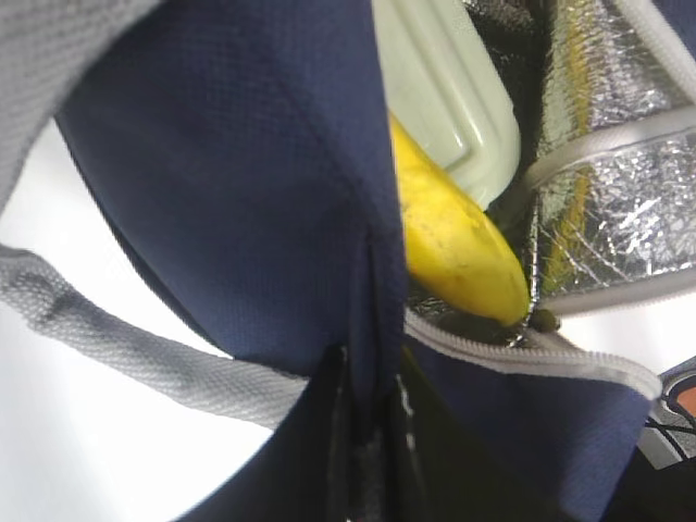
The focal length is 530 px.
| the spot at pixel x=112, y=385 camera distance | 31.6 cm |
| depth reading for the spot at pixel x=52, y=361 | 30.6 cm |
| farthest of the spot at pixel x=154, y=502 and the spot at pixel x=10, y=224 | the spot at pixel x=154, y=502 |
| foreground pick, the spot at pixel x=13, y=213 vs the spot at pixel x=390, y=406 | the spot at pixel x=390, y=406 |
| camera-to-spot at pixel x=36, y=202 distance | 28.6 cm |
